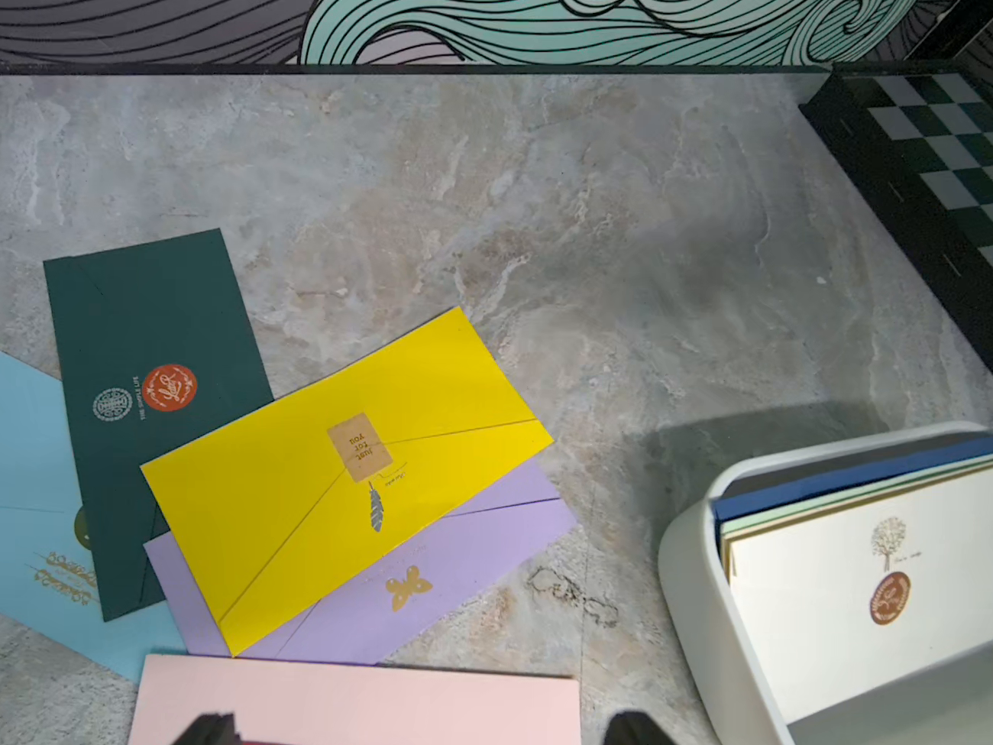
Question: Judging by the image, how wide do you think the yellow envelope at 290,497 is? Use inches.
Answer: About 4 inches.

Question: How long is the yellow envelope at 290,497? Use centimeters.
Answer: About 22 centimeters.

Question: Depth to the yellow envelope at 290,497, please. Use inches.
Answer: About 11 inches.

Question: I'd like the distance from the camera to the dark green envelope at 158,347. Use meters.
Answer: About 0.31 meters.

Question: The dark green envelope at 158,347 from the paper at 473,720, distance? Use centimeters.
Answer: About 27 centimeters.

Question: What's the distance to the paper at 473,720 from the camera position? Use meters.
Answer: About 0.26 meters.

